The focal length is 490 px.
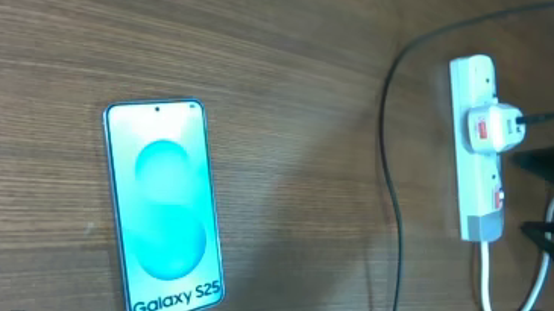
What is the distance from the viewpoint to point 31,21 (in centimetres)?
29.4

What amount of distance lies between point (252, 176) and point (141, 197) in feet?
0.310

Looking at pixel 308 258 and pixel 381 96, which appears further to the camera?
pixel 381 96

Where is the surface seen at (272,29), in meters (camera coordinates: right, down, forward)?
(-0.004, -0.102, 0.402)

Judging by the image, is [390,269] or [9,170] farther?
[390,269]

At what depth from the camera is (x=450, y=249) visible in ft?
1.769

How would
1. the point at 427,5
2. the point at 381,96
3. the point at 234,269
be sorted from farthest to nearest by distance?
the point at 427,5 → the point at 381,96 → the point at 234,269

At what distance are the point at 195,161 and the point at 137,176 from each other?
43mm

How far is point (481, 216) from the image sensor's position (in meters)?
0.537

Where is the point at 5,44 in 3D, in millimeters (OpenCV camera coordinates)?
(-158, -64, 285)

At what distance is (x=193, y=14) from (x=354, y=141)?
0.186 m

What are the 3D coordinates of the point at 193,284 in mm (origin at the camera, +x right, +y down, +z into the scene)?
(-58, 90, 341)

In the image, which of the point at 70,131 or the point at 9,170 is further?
the point at 70,131

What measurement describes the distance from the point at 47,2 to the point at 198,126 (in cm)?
12.1

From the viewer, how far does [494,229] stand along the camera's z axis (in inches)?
21.69

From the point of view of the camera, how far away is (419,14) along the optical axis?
0.520 meters

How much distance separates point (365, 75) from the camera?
1.530 ft

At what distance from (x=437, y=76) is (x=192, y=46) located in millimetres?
296

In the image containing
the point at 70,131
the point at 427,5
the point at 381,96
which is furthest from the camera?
the point at 427,5

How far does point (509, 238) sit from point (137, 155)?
1.623ft

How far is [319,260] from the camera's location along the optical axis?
0.425m

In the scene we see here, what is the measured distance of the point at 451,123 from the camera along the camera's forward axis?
0.548 meters

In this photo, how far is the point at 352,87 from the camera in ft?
1.496
